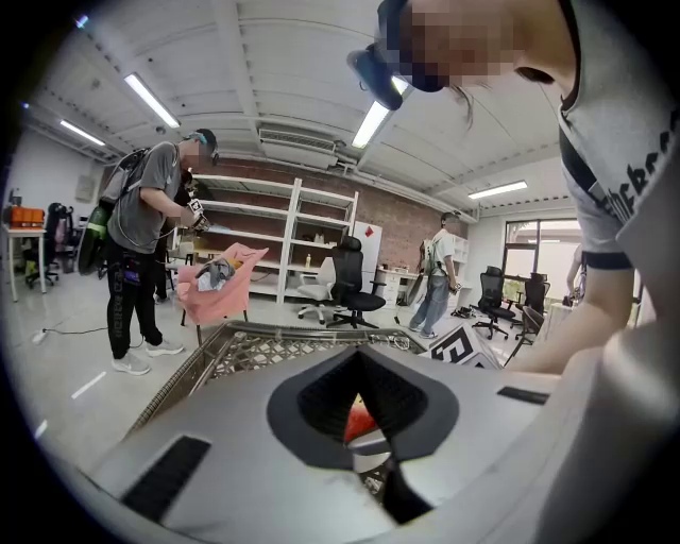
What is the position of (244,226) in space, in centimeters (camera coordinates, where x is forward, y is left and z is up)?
(248.9, 186.7, 71.7)

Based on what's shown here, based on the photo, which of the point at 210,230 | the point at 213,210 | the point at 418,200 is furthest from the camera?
the point at 418,200

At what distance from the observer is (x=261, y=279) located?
8.555ft

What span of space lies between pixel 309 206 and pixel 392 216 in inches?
67.41

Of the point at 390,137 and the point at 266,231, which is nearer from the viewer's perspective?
the point at 390,137

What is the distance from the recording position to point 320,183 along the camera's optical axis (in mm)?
2785

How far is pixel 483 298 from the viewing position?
212.3 centimetres

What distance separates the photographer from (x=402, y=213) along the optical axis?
10.770ft

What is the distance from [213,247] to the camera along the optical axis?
2308 millimetres

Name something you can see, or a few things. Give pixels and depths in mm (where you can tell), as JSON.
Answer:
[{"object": "pink chair", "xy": [231, 303], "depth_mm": 1068}, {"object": "person", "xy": [145, 244]}]

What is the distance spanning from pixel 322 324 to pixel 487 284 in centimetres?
264.3

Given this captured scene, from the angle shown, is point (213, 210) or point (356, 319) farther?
point (213, 210)

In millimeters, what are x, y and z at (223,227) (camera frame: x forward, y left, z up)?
(2030, 1936, 601)

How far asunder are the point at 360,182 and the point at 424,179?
137.9cm

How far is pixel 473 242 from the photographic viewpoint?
356.9cm

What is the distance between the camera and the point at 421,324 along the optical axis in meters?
2.071

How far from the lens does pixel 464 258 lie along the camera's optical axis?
3624mm

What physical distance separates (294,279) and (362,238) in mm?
1401
